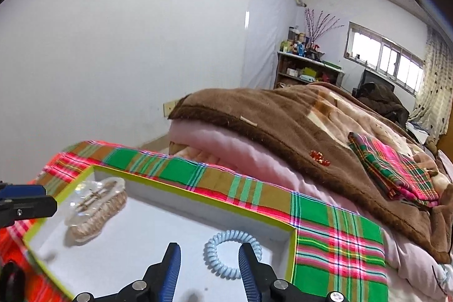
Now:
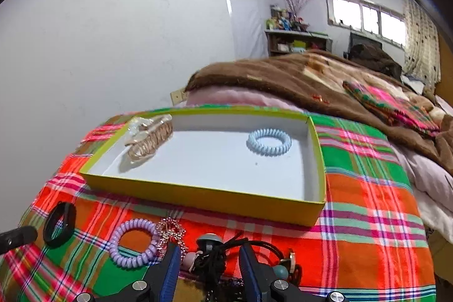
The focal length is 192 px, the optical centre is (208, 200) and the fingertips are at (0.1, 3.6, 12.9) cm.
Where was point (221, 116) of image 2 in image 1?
[182, 199]
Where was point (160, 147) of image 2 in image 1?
[110, 220]
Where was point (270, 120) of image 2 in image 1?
[242, 220]
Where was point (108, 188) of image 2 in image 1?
[45, 272]
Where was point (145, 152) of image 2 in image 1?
[89, 229]
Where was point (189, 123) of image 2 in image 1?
[146, 193]
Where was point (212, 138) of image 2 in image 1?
[167, 225]
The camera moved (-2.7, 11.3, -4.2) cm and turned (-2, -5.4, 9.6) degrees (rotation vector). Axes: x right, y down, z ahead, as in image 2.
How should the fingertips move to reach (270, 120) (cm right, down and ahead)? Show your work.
Same point in image 1: (242, 220)
Lens distortion: too large to triangulate
Depth ≈ 23.2 cm
Right of the camera ≈ 8.4 cm
Down from the camera ≈ -10.7 cm
Offset = (right, down, depth) − fingertips = (8.4, -10.7, 23.2) − (0.1, 3.6, 12.9) = (8.3, -14.3, 10.3) cm
Between the fingers? no
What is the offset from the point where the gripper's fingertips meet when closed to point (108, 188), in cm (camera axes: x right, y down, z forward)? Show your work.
Same point in image 1: (45, 272)
Lens distortion: too large to triangulate
Depth ≈ 20.8 cm
Right of the camera ≈ -12.0 cm
Down from the camera ≈ -1.4 cm
Offset = (right, down, depth) − fingertips = (-12.0, -1.4, 20.8) − (0.1, 3.6, 12.9) = (-12.1, -5.0, 7.9) cm
Between the fingers? no
